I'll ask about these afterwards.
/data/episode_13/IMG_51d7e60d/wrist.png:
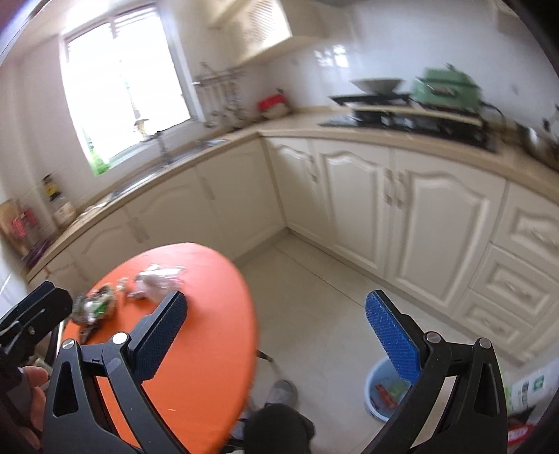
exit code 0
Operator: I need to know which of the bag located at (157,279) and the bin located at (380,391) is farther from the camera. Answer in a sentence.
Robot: The bin sits farther back.
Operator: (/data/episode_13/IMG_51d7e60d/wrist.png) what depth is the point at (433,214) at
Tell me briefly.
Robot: Looks like 0.574 meters.
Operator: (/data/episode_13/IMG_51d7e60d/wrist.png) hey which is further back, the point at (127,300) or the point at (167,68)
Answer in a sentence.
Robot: The point at (167,68) is further away.
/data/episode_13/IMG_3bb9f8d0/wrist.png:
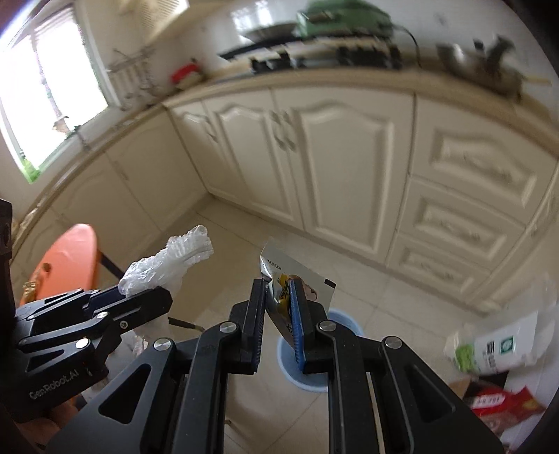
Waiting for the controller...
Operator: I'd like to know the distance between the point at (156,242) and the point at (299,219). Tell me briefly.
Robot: About 0.924 meters apart.
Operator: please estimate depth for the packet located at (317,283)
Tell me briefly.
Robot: About 0.135 meters from the camera.
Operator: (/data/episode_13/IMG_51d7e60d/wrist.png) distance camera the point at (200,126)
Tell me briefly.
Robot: Around 1.409 meters.
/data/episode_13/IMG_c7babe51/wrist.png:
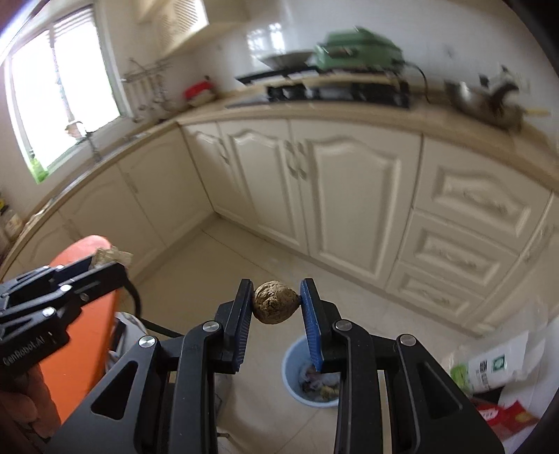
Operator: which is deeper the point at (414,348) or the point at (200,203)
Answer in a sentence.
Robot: That's the point at (200,203).
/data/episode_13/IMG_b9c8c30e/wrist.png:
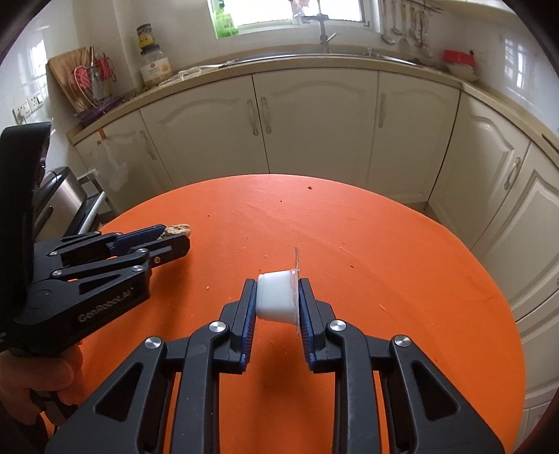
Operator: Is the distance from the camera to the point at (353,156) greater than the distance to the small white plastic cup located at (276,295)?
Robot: yes
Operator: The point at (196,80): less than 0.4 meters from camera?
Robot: no
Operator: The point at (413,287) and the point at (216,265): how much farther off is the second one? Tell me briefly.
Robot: Something like 0.042 meters.
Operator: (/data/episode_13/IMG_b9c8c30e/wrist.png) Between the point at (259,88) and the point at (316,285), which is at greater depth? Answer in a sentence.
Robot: The more distant is the point at (259,88).
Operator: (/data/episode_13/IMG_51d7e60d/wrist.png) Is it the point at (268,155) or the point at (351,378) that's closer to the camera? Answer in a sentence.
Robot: The point at (351,378) is closest.
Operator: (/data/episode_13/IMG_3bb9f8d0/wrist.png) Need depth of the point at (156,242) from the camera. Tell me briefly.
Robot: 1.238 meters from the camera.
